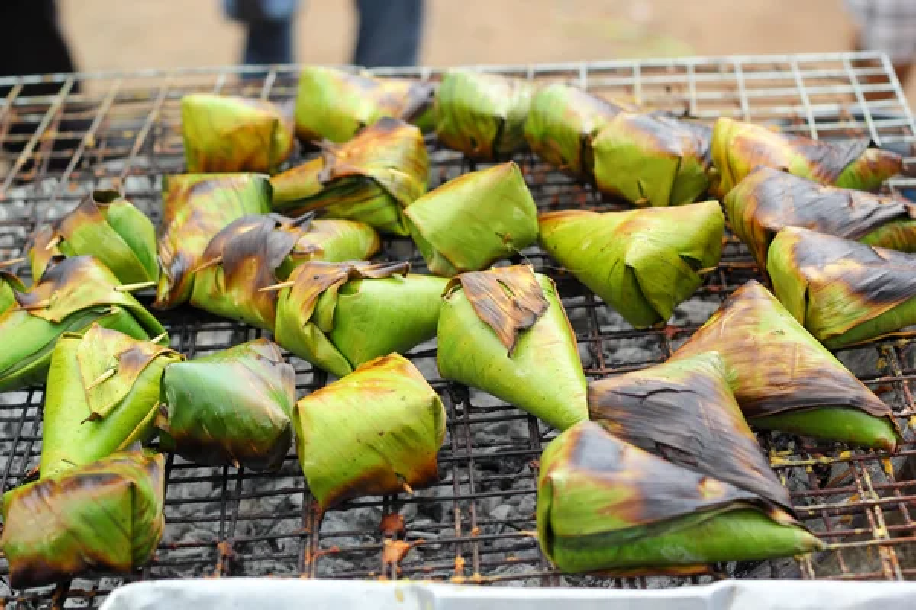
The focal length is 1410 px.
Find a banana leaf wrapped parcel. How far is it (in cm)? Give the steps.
Location: (648, 513)
Edge pixels: (538, 488), (822, 546)
Apparent size = sqrt((822 - 538)^2 + (546 - 488)^2) = 290 px
Real size: about 13.0 cm
Distance = focal length * real size / apparent size = 1410 * 13.0 / 290 = 63.2 cm
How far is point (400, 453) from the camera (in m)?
0.683
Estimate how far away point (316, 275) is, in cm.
75.0
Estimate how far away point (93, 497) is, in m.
0.653
